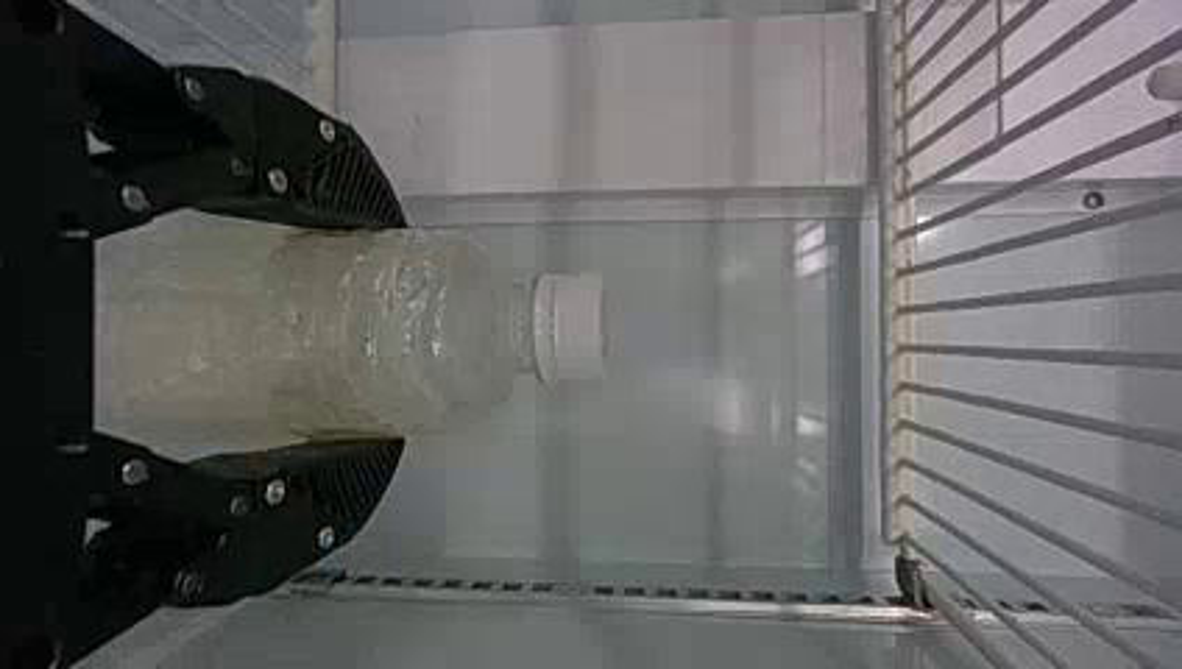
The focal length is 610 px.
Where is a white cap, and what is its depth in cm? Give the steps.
Pixel: (567, 294)
Edge pixels: (568, 274), (568, 380)
Apparent span = 380 - 274 = 106 px
Real span ~ 2.9 cm
Distance = focal length * real span / apparent span = 610 * 2.9 / 106 = 16.7 cm
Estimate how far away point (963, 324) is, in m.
0.294
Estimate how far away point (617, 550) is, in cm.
30.9
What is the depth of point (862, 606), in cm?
25.4
